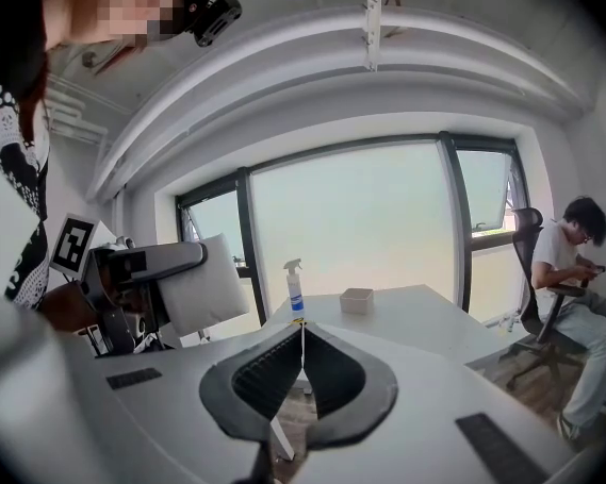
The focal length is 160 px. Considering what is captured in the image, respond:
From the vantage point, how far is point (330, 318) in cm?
59.6

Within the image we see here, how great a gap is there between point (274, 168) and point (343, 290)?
113.7cm

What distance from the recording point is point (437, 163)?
97.2 cm

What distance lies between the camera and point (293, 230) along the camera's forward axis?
126.5cm

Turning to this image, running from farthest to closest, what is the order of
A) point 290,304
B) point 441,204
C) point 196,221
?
point 196,221 → point 441,204 → point 290,304

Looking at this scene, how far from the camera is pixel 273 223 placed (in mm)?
1304

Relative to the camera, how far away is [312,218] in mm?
1226

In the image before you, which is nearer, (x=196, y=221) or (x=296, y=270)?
(x=296, y=270)

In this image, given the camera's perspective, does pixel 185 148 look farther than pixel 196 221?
No

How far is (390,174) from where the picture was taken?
1.074 metres

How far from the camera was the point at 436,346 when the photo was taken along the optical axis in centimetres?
31.0

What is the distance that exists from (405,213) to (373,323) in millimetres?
902

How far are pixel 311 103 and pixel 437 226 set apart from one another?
1217 mm

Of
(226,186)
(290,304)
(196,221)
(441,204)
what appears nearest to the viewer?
(290,304)

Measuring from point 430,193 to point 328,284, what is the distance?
1.057 metres

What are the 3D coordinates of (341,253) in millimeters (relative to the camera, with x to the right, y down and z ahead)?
(287, 87, 1183)

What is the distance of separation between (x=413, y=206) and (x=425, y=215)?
0.111 metres

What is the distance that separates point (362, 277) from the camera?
1150mm

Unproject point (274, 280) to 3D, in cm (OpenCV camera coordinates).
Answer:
(-24.2, 32.2, 132.1)

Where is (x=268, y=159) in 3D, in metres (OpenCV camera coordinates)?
(-0.272, -0.666, 1.205)

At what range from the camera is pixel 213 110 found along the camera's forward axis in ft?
2.469

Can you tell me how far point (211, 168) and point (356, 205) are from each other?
1.160 metres

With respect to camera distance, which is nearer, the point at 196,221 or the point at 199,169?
the point at 199,169
